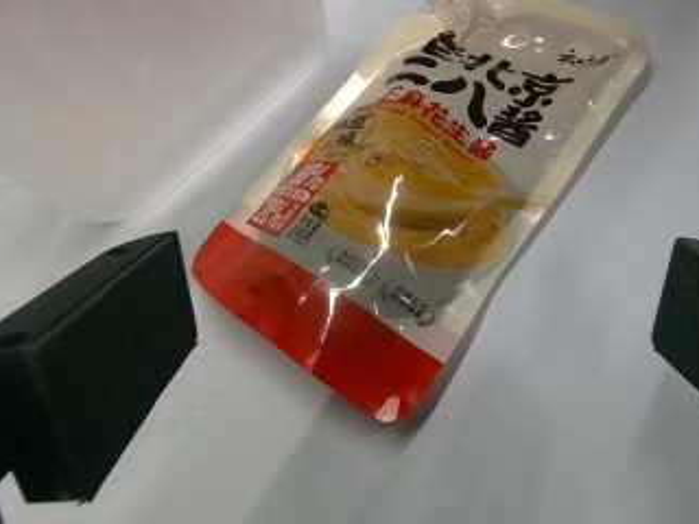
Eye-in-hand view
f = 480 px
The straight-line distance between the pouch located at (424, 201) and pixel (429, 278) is 2 cm.
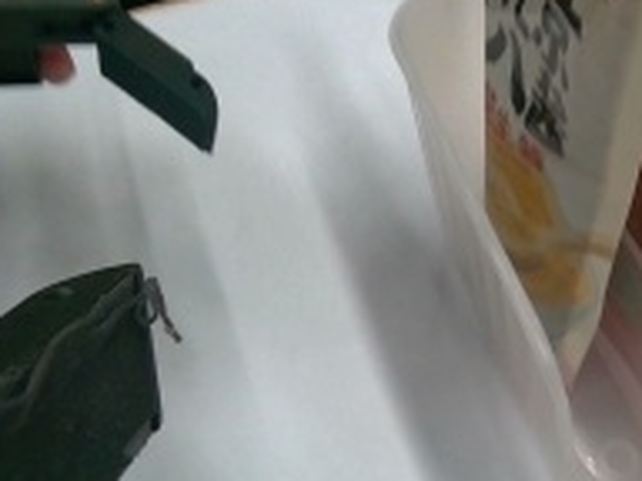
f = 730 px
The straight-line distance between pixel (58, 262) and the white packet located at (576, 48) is 22 cm.
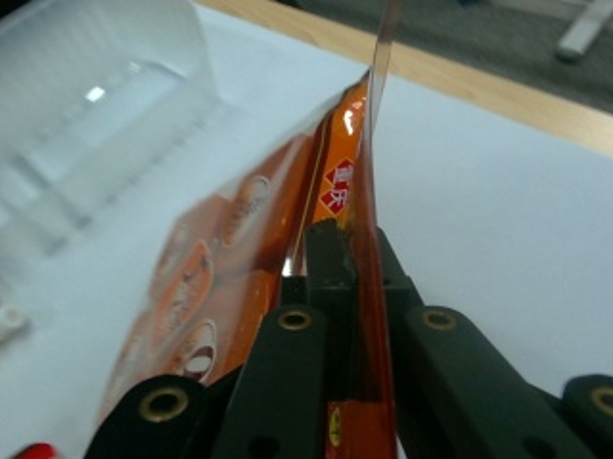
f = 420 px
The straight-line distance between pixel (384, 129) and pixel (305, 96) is 8 cm.
